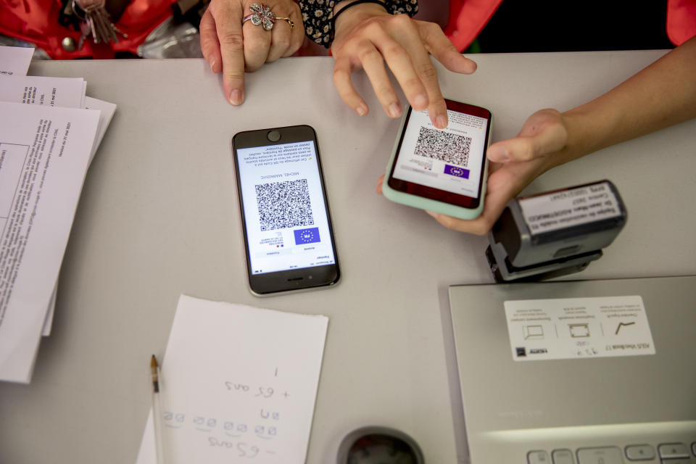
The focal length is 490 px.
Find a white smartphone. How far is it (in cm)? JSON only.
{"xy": [441, 161], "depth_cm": 37.9}
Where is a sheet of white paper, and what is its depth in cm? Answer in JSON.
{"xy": [101, 131], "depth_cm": 41.7}
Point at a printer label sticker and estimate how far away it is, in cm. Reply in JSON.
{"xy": [578, 328], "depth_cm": 36.0}
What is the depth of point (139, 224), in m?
0.39
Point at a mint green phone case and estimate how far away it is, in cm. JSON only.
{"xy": [427, 201], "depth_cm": 35.9}
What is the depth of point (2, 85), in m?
0.42
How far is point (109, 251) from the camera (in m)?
0.38
